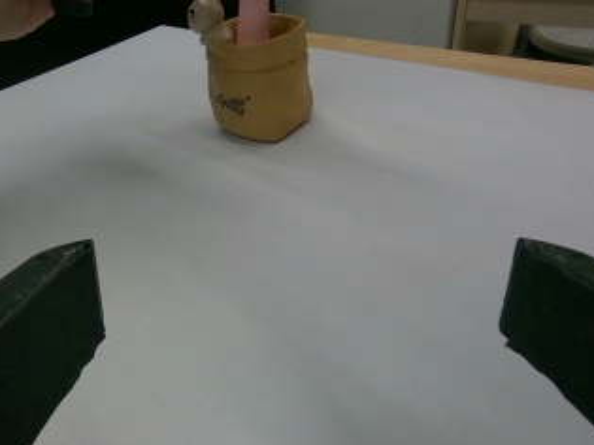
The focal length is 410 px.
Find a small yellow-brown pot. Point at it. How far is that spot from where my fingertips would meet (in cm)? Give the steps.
Where the fingertips would meet: at (295, 257), depth ≈ 11.2 cm
Small yellow-brown pot: at (259, 87), depth ≈ 29.3 cm
Ahead = object depth − fingertip depth = 29.3 − 11.2 = 18.1 cm
Right of the fingertips ≈ -1.1 cm
Down from the fingertips ≈ -10.8 cm
Total distance = √(ahead² + right² + down²) = √(18.1² + (-1.1)² + (-10.8)²) = 21.1 cm
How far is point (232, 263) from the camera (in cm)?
22.9
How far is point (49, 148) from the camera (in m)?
0.38
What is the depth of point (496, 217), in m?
0.22
